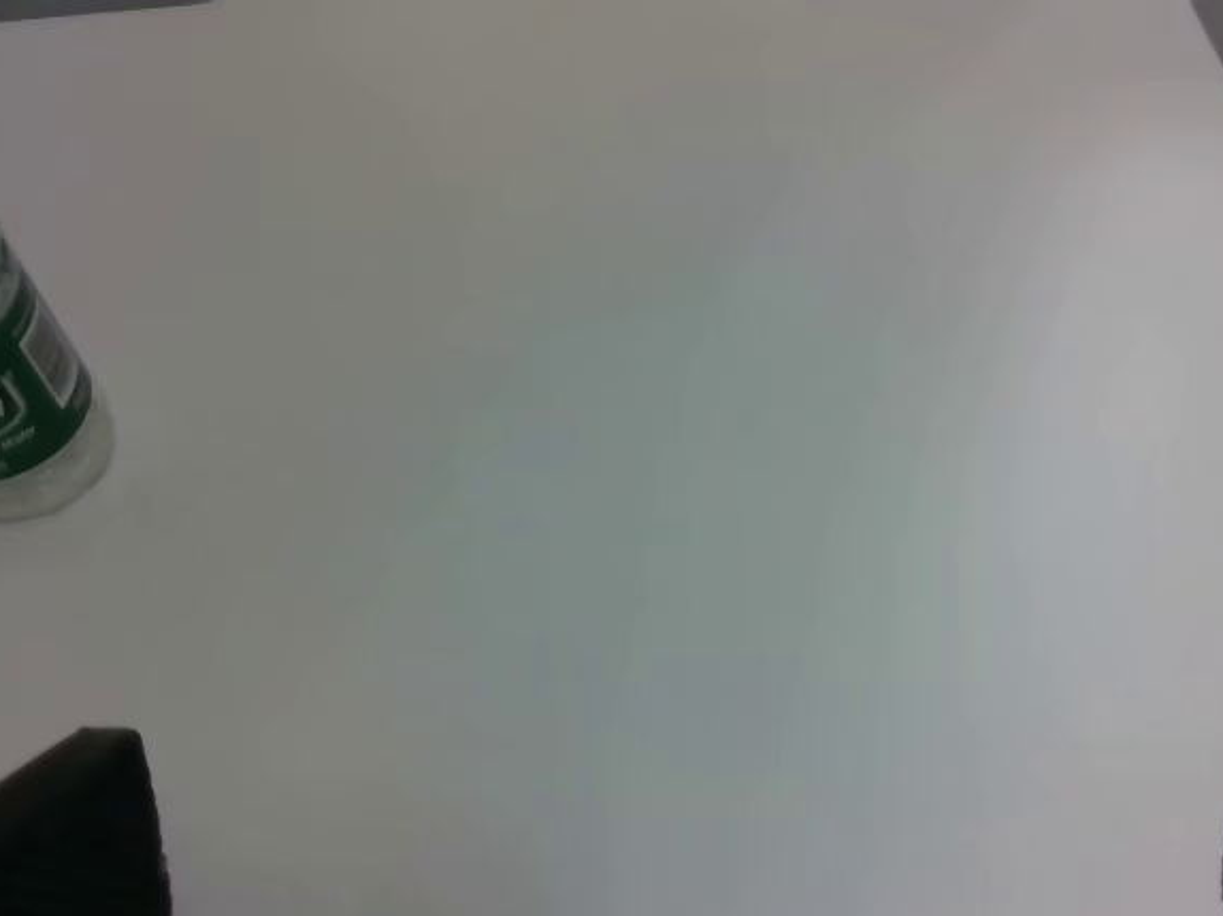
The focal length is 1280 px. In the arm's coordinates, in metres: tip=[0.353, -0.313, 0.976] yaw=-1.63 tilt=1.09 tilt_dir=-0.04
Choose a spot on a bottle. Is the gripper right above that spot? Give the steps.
Bottle: pixel (30, 405)
Where the gripper would land: below the image
Gap right in the image ~ -0.201 m
Gap up in the image ~ 0.224 m
Image right, in the arm's axes = (cos(yaw), sin(yaw)) = (cos(-1.63), sin(-1.63)) = (-0.059, -0.998)
Image up, in the arm's axes = (-sin(yaw), cos(yaw)) = (0.998, -0.059)
Move = gap right * image right + gap up * image up = -0.201 * (-0.059, -0.998) + 0.224 * (0.998, -0.059) = (0.235, 0.187) m
Target = tip + move = (0.353, -0.313) + (0.235, 0.187) = (0.588, -0.126) m
Length of the move = sqrt(0.235**2 + 0.187**2) = 0.300 m
Lined up (within 0.02 m)? 0.300 >= 0.02, so no
